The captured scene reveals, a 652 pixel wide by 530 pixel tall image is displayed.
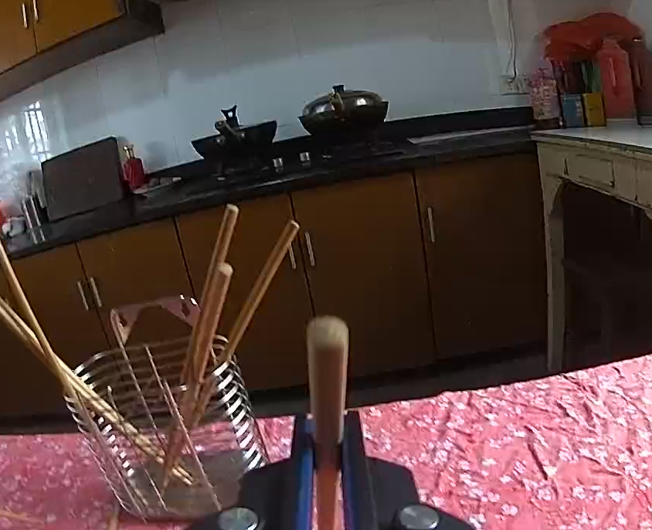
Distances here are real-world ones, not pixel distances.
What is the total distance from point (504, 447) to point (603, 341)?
0.932 m

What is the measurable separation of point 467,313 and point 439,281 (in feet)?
0.516

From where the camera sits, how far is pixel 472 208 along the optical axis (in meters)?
1.452

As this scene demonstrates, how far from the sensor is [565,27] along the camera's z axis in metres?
1.688

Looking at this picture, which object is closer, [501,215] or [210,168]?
[501,215]

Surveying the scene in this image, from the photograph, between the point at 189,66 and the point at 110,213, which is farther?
the point at 189,66

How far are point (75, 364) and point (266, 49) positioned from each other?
4.891 feet

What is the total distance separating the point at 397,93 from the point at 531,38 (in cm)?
67.3

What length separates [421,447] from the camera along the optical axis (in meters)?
0.398

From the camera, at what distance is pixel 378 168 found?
1424 mm

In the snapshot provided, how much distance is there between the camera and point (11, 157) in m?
1.980

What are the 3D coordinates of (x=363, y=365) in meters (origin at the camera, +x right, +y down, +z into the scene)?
(0.131, 0.347, 1.628)

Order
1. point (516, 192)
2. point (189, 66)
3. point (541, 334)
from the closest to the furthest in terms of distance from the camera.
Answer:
1. point (516, 192)
2. point (541, 334)
3. point (189, 66)

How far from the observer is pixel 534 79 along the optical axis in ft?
5.847

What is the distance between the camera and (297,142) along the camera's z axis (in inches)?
67.93

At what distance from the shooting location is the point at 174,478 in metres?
0.364

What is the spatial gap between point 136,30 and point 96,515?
1874 millimetres

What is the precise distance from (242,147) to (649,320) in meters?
1.379

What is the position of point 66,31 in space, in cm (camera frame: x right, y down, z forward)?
(-97.7, -91.9, 146.1)

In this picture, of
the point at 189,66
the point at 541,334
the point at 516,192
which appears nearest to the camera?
the point at 516,192

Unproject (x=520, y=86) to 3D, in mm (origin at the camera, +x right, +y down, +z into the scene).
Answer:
(839, -794, 1854)

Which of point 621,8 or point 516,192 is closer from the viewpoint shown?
point 516,192

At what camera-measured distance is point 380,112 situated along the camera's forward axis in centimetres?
160.5
